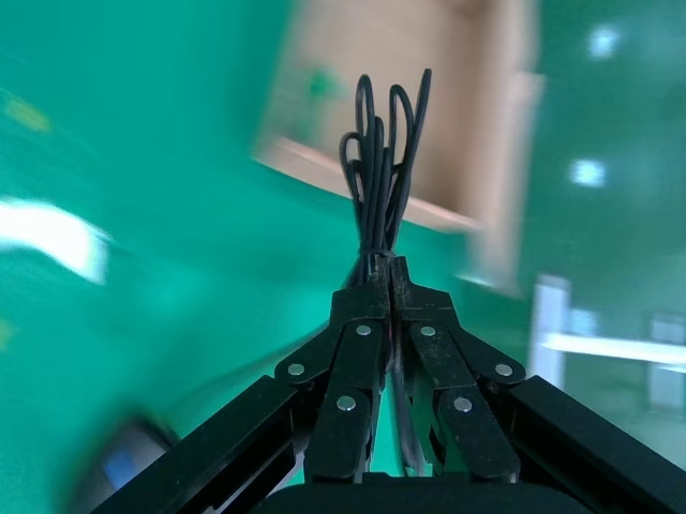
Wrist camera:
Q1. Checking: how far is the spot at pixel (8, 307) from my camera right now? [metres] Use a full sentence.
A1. The range from the camera to the spot at pixel (8, 307) is 0.258 metres.

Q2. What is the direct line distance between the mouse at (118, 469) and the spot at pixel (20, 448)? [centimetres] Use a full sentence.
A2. Measured point to point, the mouse at (118, 469) and the spot at pixel (20, 448) are 5.2 centimetres apart.

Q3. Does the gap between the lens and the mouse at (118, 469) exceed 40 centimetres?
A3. no

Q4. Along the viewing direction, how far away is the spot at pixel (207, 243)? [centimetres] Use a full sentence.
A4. From where the picture was taken, the spot at pixel (207, 243) is about 31.9 centimetres away.

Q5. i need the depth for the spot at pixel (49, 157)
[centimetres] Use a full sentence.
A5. The distance from the camera to the spot at pixel (49, 157) is 27.3 centimetres.

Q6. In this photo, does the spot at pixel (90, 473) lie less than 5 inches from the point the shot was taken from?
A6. no

